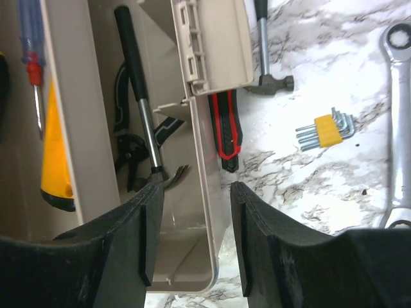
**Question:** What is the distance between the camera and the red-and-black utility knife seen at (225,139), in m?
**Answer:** Approximately 0.298 meters.

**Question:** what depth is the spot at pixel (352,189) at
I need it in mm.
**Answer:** 276 millimeters from the camera.

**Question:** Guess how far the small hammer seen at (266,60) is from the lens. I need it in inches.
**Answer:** Approximately 11.6 inches.

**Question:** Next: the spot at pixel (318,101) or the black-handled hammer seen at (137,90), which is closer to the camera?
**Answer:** Looks like the spot at pixel (318,101).

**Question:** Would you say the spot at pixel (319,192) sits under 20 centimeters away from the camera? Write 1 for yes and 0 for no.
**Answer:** 0

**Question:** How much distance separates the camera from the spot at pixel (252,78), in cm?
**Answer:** Roughly 21.0 centimeters.

